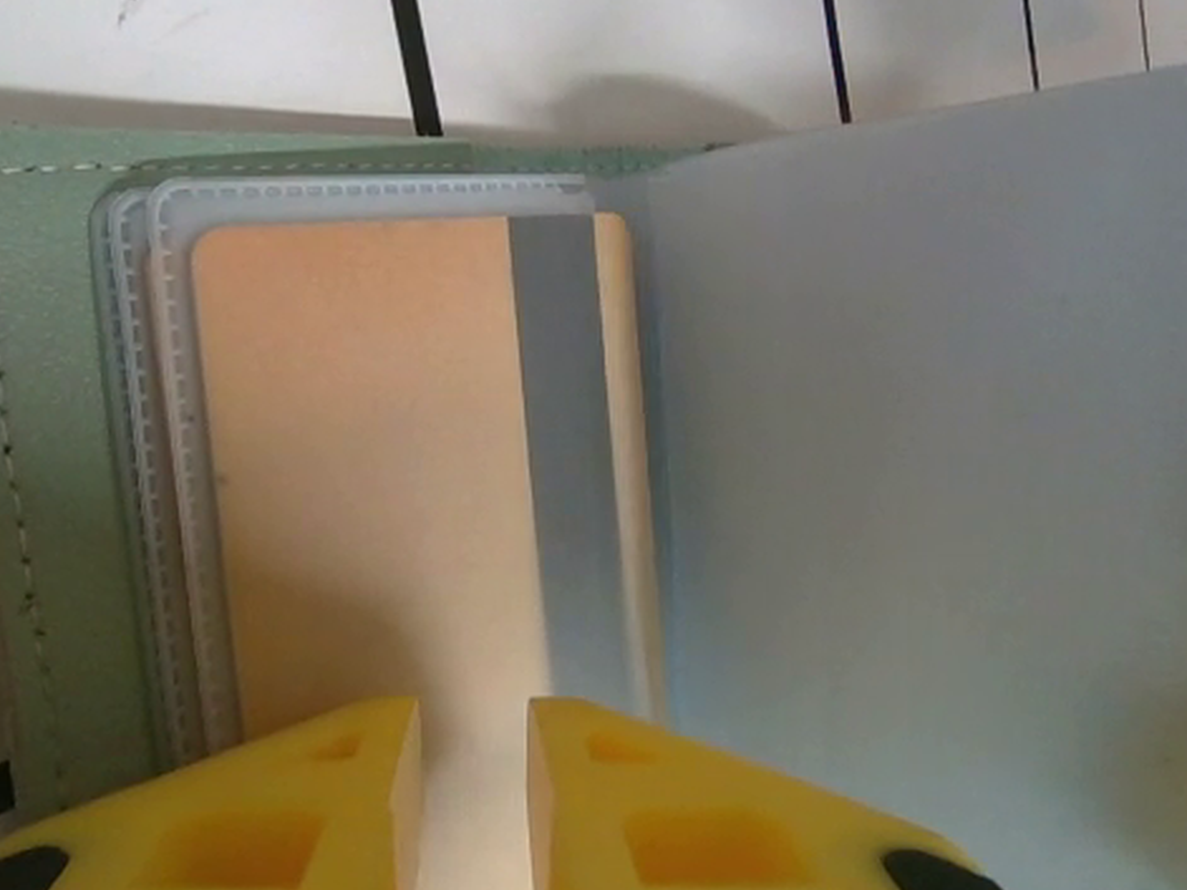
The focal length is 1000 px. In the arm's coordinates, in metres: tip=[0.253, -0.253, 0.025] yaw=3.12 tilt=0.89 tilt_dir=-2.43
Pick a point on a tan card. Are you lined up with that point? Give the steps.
Tan card: at (364, 475)
Spot straight below the gripper: (420, 726)
Gap right in the picture ≈ -0.009 m
Gap up in the picture ≈ 0.026 m
Picture right, in the arm's axes = (cos(yaw), sin(yaw)) = (cos(3.12), sin(3.12)) = (-1.000, 0.022)
Picture up, in the arm's axes = (-sin(yaw), cos(yaw)) = (-0.022, -1.000)
Move = gap right × picture right + gap up × picture up = -0.009 × (-1.000, 0.022) + 0.026 × (-0.022, -1.000) = (0.008, -0.026) m
Goal = tip + move = (0.253, -0.253) + (0.008, -0.026) = (0.261, -0.279) m
Distance to move = √(0.008² + (-0.026)²) = 0.027 m
Lined up (within 0.02 m)? 0.027 ≥ 0.02, so no
